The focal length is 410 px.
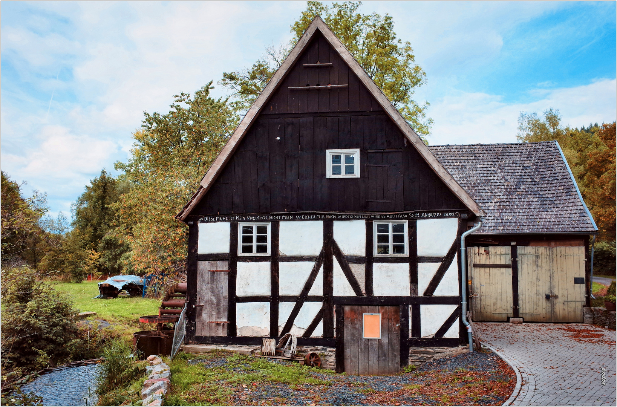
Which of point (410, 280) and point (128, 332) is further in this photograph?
point (128, 332)

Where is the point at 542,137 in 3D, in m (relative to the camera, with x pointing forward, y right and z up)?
(33.12, 18.89, 5.31)

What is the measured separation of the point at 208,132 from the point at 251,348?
16.8 m

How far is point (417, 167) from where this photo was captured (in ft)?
34.2

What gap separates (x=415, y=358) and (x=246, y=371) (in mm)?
4156

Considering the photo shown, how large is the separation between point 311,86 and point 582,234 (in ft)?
34.3

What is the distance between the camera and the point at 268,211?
421 inches

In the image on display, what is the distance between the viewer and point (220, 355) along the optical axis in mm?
10148

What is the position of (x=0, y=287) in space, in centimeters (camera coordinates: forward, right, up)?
(996, -747, -204)

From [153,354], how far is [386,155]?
7.93 metres

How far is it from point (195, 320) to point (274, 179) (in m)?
4.21

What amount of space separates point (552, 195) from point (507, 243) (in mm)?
2486

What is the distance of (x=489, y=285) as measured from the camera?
14.2m

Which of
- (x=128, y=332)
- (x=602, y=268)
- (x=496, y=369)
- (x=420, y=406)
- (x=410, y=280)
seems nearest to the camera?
(x=420, y=406)

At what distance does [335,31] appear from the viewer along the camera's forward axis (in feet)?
66.7

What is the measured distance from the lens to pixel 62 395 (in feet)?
29.3

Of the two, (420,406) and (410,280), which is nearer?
(420,406)

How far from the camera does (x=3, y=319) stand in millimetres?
9953

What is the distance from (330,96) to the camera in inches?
424

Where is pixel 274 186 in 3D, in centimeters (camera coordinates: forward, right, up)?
(1073, -90, 44)

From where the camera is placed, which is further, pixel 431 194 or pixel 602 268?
pixel 602 268

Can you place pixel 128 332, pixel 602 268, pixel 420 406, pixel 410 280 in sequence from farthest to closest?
pixel 602 268 → pixel 128 332 → pixel 410 280 → pixel 420 406

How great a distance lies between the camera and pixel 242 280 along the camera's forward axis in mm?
10680
